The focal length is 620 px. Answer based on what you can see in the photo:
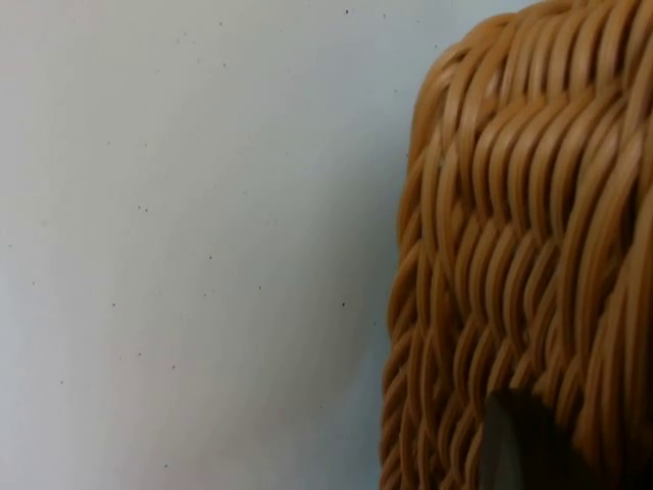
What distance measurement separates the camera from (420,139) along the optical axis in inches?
5.52

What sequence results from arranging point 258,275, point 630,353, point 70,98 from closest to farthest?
point 630,353, point 70,98, point 258,275

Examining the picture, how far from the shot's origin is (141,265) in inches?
8.13

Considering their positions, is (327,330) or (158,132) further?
(327,330)

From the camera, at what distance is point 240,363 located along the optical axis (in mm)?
244

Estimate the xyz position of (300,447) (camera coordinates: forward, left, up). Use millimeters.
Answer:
(283, 13, -86)

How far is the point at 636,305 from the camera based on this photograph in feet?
0.31

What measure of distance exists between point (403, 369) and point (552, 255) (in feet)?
0.19

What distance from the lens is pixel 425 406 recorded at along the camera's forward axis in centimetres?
14.9

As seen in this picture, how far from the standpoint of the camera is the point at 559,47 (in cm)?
11.8

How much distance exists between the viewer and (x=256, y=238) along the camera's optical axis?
9.26 inches

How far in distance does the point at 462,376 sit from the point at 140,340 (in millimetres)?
121

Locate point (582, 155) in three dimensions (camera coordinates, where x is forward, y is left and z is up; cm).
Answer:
(10.9, -4.3, 1.7)

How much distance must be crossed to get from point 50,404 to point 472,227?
144 millimetres

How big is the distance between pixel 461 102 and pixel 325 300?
152 mm

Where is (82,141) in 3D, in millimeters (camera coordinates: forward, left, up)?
(183, 72, 33)

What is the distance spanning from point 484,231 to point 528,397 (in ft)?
0.11

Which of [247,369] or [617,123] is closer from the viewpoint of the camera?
[617,123]

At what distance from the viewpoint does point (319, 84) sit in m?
0.24

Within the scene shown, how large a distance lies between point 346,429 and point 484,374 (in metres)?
0.18

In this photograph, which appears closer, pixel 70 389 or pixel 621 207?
pixel 621 207

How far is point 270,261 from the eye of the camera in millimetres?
242

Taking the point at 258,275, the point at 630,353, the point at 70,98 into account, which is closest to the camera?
the point at 630,353
